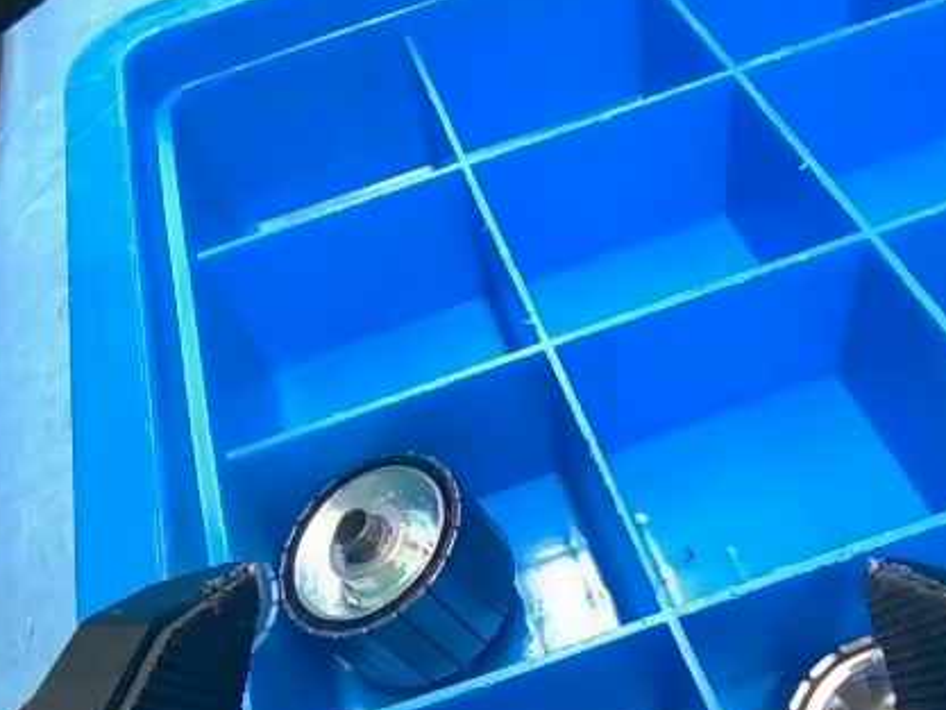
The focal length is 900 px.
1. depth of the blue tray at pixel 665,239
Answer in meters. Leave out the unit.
0.197
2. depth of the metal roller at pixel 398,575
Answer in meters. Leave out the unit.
0.137
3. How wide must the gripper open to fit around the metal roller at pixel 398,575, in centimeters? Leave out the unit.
3.7
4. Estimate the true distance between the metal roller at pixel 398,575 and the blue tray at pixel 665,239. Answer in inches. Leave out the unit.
4.2
